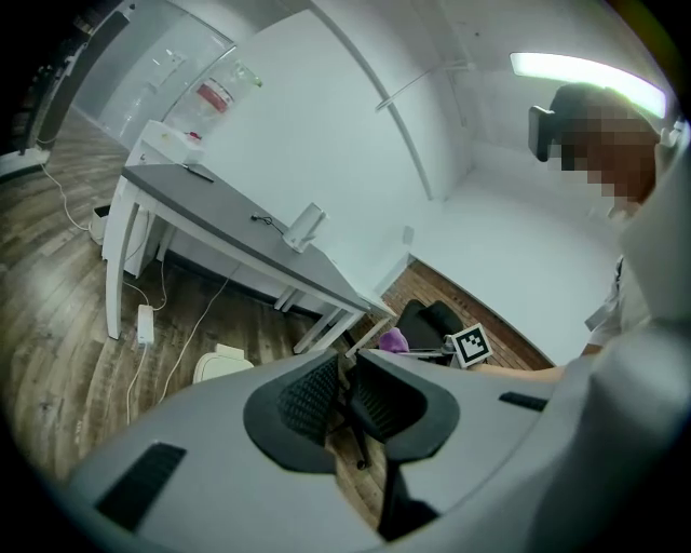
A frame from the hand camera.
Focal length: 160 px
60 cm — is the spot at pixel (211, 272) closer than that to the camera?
no
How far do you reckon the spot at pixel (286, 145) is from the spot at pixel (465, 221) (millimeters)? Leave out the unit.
1974
